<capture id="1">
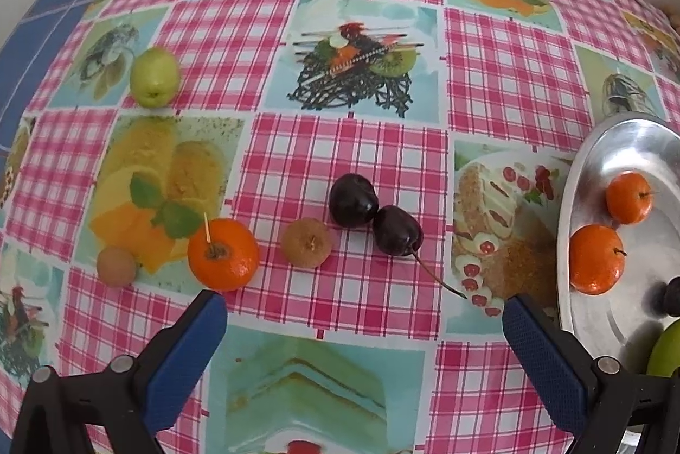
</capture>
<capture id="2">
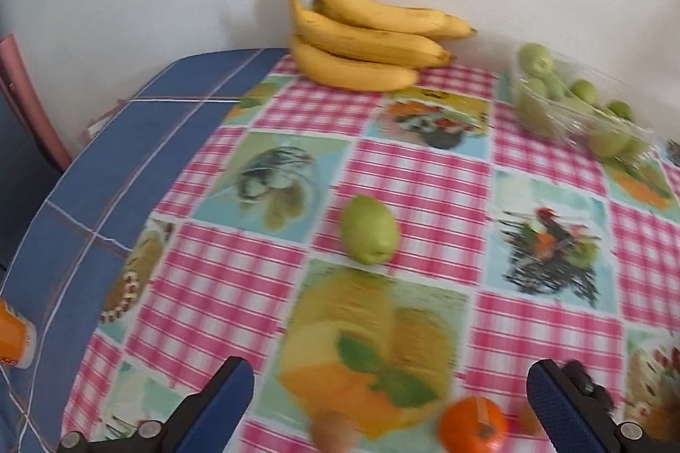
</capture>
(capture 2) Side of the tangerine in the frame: right.
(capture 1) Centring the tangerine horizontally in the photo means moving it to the right.
